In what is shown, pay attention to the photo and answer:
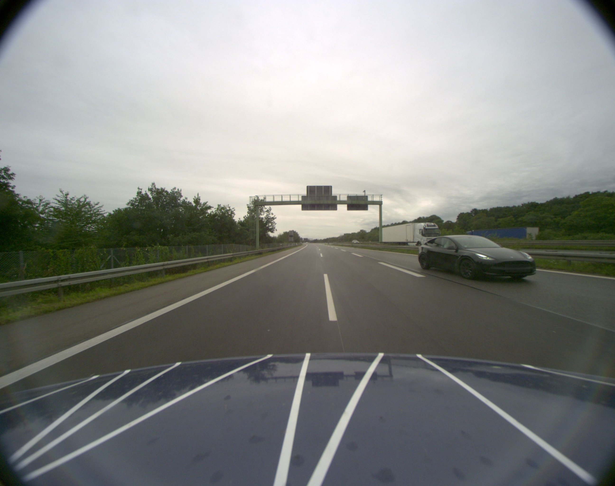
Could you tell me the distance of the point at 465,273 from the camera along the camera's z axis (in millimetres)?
9421

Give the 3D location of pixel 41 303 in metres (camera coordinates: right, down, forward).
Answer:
(-8.61, 1.88, 6.97)

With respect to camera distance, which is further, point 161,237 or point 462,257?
point 161,237

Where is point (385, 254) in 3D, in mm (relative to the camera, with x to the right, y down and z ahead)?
(8026, 903, 22472)

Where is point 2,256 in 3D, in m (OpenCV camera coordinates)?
(-13.80, 0.50, 9.74)

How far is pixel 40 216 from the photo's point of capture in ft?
35.3

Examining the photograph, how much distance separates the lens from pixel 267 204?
32489 mm

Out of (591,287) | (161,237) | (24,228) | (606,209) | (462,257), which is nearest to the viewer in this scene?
(591,287)

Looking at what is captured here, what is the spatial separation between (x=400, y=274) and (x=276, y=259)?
1283 centimetres

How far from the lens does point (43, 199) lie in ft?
81.7

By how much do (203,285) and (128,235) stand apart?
73.6ft

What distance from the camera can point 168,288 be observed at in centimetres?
858

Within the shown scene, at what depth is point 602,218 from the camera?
48499mm

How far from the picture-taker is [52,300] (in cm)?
732

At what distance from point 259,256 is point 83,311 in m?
19.6

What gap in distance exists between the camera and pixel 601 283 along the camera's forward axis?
6.91m

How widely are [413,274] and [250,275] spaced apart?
7.89m

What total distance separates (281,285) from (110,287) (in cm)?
771

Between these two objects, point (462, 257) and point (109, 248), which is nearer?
point (462, 257)

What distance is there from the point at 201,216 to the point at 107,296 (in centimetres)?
2296

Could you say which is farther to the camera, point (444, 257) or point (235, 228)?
point (235, 228)

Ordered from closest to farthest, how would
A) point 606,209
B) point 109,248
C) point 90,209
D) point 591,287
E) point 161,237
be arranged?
1. point 591,287
2. point 109,248
3. point 161,237
4. point 90,209
5. point 606,209

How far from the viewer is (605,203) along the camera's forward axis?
48.5 metres
